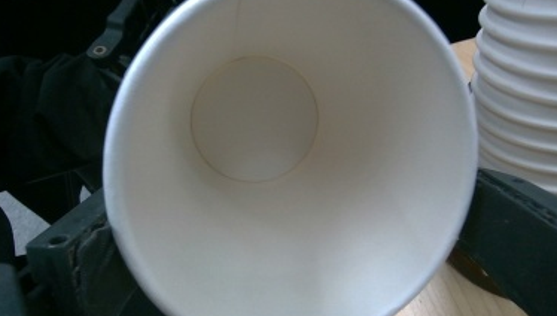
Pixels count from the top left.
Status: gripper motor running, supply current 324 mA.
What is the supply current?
324 mA

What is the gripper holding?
It appears to be holding an empty white cup between its dark fingers.

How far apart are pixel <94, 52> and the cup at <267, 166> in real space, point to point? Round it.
3 inches

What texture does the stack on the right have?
It has evenly spaced horizontal ridges.

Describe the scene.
The camera looks down into an empty white cup between two dark gripper fingers. A stack of white, ridged items that look like nested cups stands on the right, on a light wooden surface. Dark material fills much of the left background.

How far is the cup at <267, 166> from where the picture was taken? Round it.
6 inches

